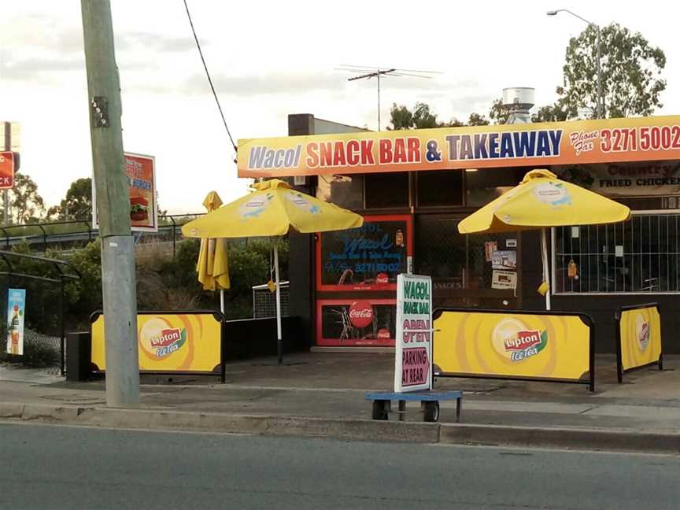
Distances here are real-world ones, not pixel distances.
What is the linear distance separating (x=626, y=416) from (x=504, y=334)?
253 cm

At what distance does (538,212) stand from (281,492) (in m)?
6.85

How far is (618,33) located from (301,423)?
51.3 metres

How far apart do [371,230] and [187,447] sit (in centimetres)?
892

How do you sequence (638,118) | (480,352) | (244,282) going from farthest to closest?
(244,282) → (638,118) → (480,352)

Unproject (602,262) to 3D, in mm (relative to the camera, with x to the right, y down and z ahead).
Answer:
(4280, 122, 17031)

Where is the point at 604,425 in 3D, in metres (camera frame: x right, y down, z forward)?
(2.56, 1.65, 10.11)

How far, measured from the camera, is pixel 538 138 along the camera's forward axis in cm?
1616

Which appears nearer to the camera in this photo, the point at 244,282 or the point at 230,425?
the point at 230,425

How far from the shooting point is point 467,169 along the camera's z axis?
56.5 ft

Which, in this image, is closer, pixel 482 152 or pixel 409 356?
pixel 409 356

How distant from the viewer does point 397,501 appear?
24.2 feet

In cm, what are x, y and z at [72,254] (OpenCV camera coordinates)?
(-760, -1, 2969)

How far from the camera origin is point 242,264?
3203cm

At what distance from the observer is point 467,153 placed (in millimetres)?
16547

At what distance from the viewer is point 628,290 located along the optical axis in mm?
16938

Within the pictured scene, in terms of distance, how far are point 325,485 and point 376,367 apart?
8.08 m

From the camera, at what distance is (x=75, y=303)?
26469 millimetres

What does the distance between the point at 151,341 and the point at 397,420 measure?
5.02 metres

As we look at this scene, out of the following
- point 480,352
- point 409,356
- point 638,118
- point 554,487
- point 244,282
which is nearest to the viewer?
point 554,487

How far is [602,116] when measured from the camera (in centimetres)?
5616

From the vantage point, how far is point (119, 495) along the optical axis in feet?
25.2

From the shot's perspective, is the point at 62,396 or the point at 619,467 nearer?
the point at 619,467
